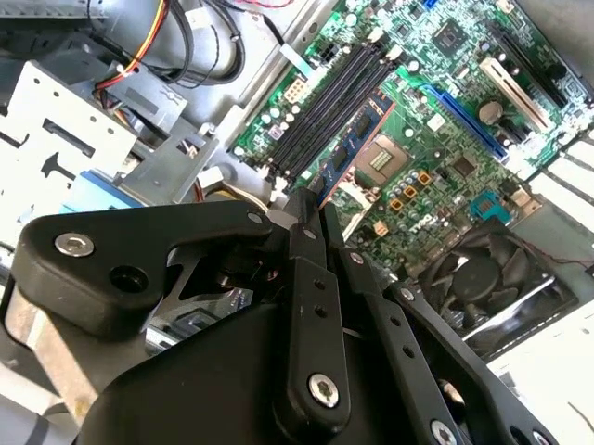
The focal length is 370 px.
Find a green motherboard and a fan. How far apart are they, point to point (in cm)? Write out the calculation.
Green motherboard: pixel (489, 102), depth ≈ 32.3 cm
Fan: pixel (492, 269), depth ≈ 29.3 cm
Gap in the image plane ≈ 14.5 cm
Depth gap = 32.3 - 29.3 = 3.0 cm
Total distance = √(gap in the image plane² + depth gap²) = √(14.5² + 3.0²) = 14.8 cm
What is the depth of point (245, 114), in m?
0.340
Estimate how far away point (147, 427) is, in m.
0.052
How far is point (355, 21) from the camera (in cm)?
29.3
